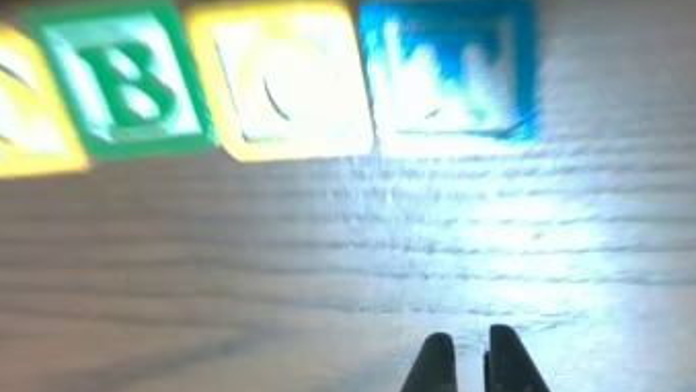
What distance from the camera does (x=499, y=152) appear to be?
15.4 cm

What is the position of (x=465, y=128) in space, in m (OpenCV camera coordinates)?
(0.021, -0.012, 0.119)

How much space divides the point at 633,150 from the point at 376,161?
0.061 meters

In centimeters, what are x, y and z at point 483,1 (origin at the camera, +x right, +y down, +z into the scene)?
(2.3, -3.3, 10.7)

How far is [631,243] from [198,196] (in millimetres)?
111

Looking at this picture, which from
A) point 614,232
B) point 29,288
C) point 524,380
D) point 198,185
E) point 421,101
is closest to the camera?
point 524,380

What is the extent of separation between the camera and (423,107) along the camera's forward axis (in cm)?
11.9

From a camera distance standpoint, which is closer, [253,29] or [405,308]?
[253,29]

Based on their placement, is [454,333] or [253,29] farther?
[454,333]

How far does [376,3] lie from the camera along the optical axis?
11.2cm

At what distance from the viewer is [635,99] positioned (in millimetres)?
139

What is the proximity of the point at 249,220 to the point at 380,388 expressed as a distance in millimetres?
66

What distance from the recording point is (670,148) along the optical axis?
14.3 cm

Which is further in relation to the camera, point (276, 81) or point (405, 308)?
point (405, 308)

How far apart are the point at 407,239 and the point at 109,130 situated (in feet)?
0.245

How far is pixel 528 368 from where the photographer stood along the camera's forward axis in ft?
0.258

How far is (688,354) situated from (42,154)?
6.44 inches

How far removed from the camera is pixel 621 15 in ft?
0.428

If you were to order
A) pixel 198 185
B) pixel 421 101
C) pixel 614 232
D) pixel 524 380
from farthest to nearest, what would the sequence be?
pixel 198 185
pixel 614 232
pixel 421 101
pixel 524 380

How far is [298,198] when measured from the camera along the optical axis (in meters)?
0.174

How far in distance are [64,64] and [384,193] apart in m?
0.075

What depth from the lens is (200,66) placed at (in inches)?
4.94

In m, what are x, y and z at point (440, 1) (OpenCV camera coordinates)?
(0.016, -0.033, 0.109)
